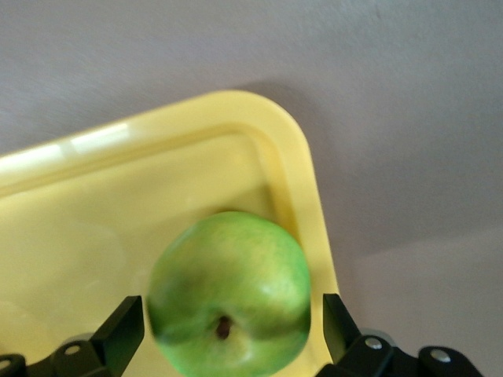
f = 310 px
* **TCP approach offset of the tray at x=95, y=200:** 2 cm.
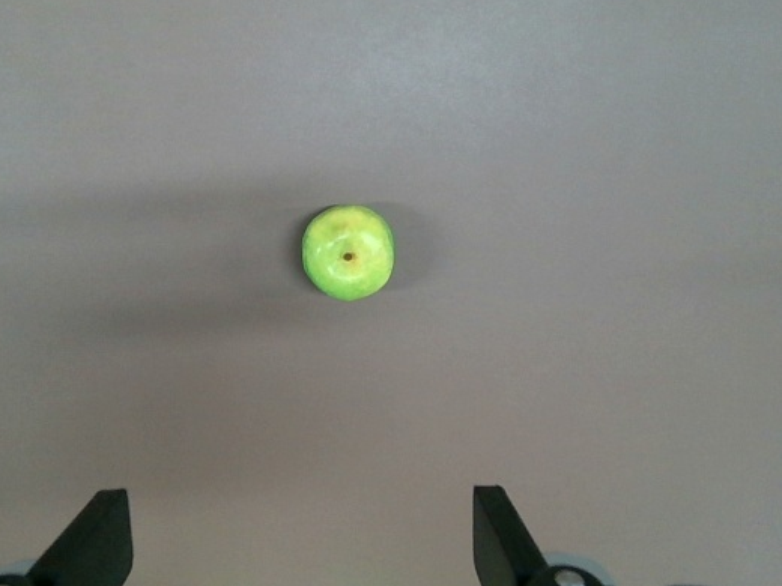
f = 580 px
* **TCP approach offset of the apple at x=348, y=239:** 32 cm.
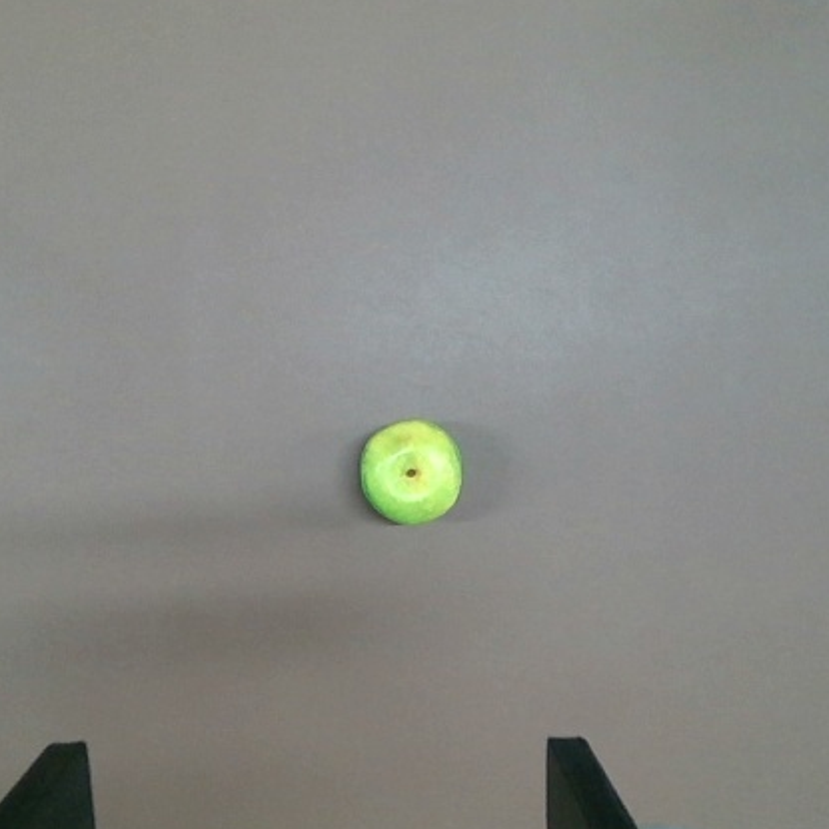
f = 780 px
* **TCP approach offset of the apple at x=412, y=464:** 42 cm.
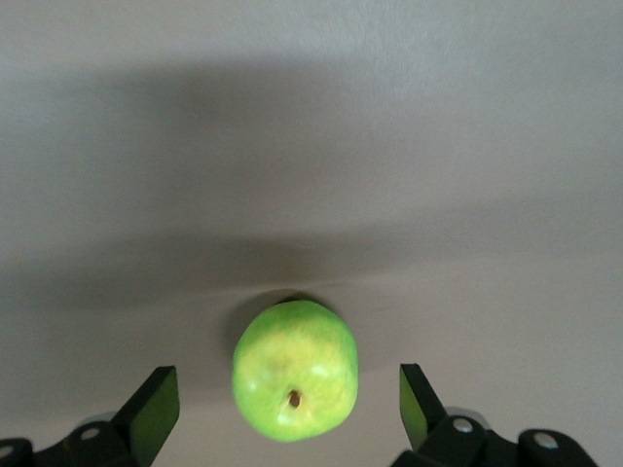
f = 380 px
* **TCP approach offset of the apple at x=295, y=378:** 5 cm.
